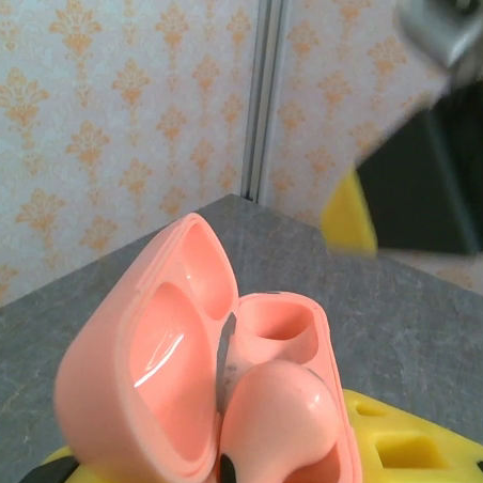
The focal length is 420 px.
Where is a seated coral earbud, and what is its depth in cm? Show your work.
Location: (281, 426)
Edges: (223, 421), (325, 455)
Size in pixels = √((325 - 223)² + (455 - 421)²) = 108 px
Actual size ≈ 1.5 cm
Depth = focal length · actual size / size in pixels = 420 · 1.5 / 108 = 5.8 cm
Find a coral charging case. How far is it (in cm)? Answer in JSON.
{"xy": [139, 419], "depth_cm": 4.9}
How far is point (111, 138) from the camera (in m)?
0.523
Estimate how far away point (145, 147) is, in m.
0.579
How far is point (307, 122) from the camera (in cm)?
73.0
